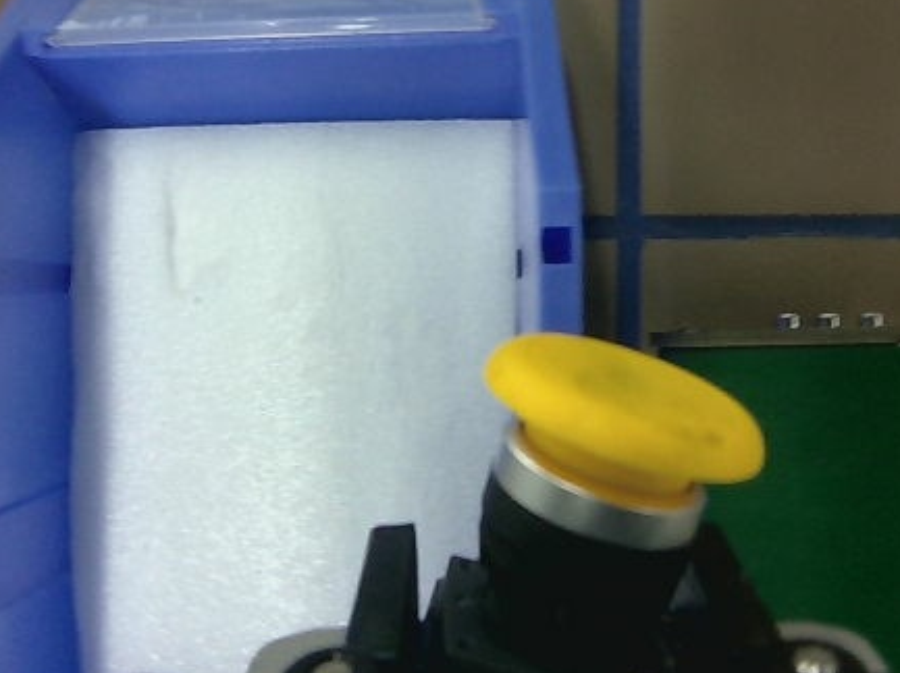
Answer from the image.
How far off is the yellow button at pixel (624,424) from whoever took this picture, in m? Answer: That's 0.130m.
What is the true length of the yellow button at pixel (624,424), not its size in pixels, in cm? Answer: Roughly 3.9cm at its longest.
